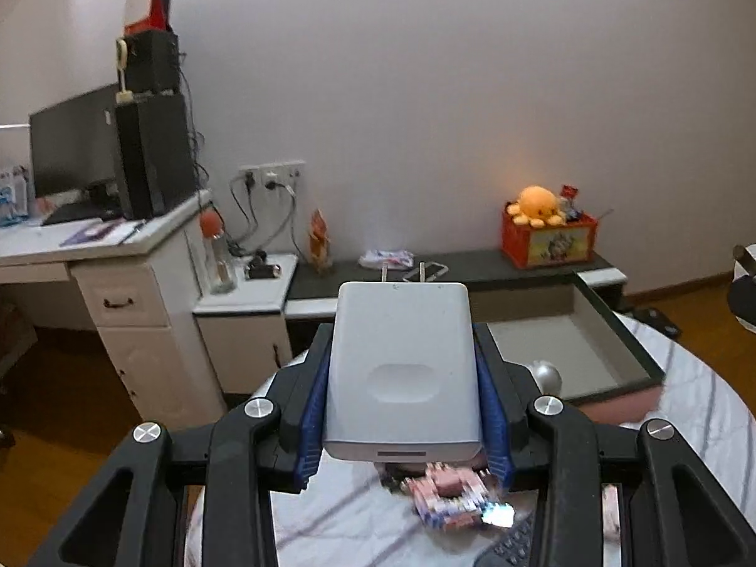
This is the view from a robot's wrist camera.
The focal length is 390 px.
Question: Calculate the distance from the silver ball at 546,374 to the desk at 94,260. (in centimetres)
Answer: 109.4 centimetres

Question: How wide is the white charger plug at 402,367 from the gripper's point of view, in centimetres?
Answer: 3.8 centimetres

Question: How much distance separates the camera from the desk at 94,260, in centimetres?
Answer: 81.9 centimetres

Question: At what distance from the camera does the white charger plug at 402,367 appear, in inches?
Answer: 3.7 inches

